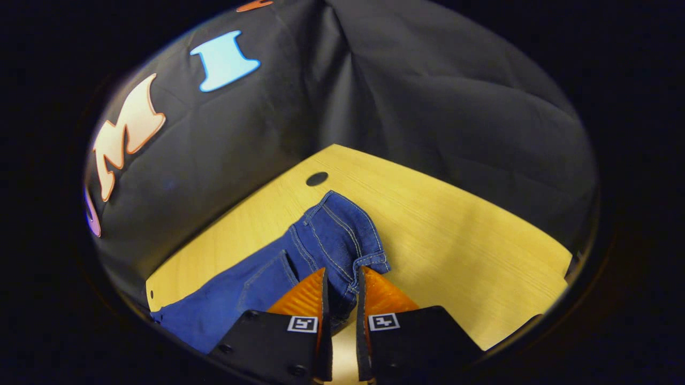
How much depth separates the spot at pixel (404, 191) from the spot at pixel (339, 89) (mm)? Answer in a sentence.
It's 207 mm farther away.
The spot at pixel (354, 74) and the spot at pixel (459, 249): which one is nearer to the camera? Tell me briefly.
Should be the spot at pixel (459, 249).
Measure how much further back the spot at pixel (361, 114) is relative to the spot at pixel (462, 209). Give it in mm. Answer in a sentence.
The spot at pixel (361, 114) is 360 mm farther back.
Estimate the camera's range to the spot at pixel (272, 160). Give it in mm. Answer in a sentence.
It's 398 mm away.
